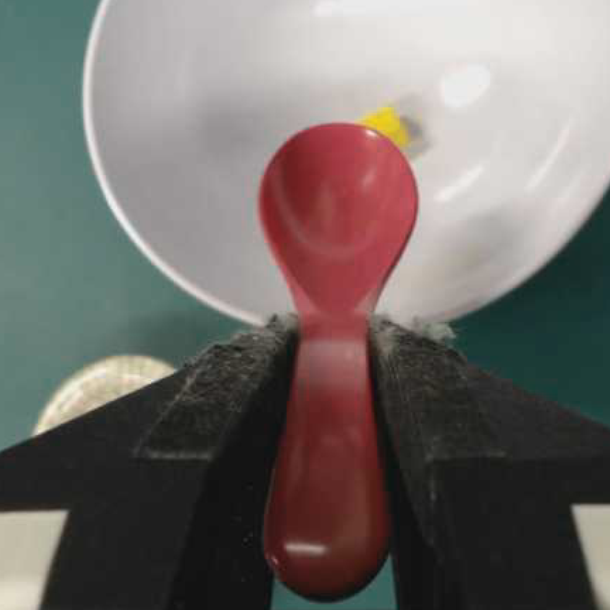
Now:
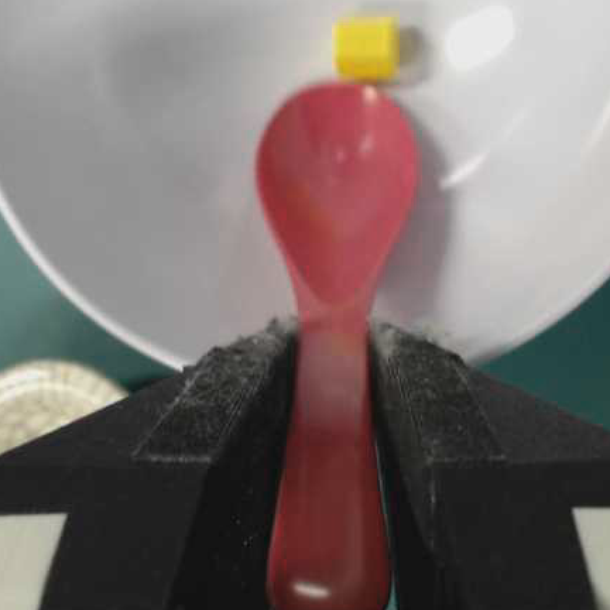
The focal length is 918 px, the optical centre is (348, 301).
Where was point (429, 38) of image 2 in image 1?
[431, 121]
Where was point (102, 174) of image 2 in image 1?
[187, 207]
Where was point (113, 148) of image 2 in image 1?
[194, 193]
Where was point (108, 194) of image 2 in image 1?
[192, 220]
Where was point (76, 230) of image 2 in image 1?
[172, 238]
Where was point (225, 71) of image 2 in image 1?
[275, 147]
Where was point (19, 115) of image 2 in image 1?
[131, 158]
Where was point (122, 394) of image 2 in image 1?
hidden
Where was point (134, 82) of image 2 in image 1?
[209, 150]
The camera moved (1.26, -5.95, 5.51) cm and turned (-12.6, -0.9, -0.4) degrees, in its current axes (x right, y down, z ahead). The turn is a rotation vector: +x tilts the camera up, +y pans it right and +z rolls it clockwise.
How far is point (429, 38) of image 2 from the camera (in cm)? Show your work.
Same point in image 1: (431, 121)
Lens distortion: small
With the camera's turn undone = (431, 121) rotated by (12.6, 0.9, 0.4) degrees = (454, -102)
Parallax in y = -102 - 38 = -140 px
Pixels from centre = -102 - 301 = -403 px
Depth = (focal length * move down - pixels from centre * move ahead) / parallax = (918 * (-5.95) - (-403) * 5.51) / (-140) = (-5462.1 - (-2220.53)) / (-140) = -3241.57 / (-140) = 23.2 cm
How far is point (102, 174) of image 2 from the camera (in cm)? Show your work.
Same point in image 1: (187, 207)
Lens distortion: small
With the camera's turn undone = (187, 207) rotated by (12.6, 0.9, 0.4) degrees = (196, -6)
Parallax in y = -6 - 174 = -180 px
Pixels from centre = -6 - 301 = -307 px
Depth = (focal length * move down - pixels from centre * move ahead) / parallax = (918 * (-5.95) - (-307) * 5.51) / (-180) = (-5462.1 - (-1691.57)) / (-180) = -3770.53 / (-180) = 20.9 cm
